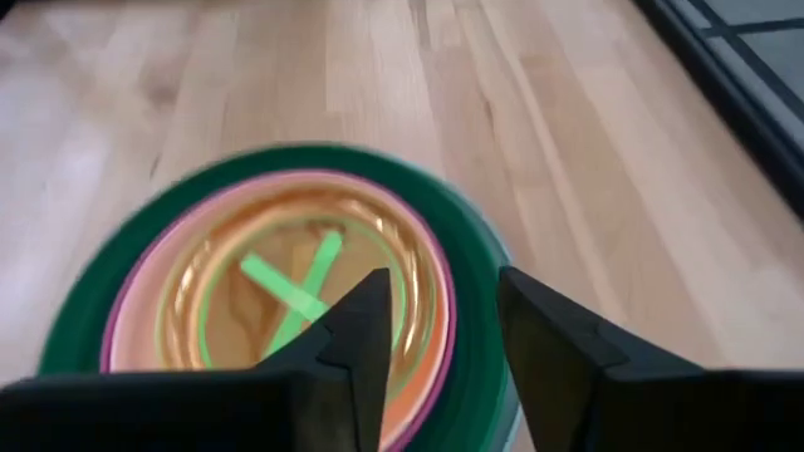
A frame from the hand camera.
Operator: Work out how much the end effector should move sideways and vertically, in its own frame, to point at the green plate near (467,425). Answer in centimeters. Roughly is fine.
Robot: The gripper should go 2 cm to the right and 10 cm down.
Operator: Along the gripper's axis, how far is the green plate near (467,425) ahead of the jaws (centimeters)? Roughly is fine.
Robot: Still 6 cm.
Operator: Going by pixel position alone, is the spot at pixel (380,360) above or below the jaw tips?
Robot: In the image, the spot at pixel (380,360) is below the jaw tips.
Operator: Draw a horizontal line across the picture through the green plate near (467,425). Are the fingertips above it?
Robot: Yes.
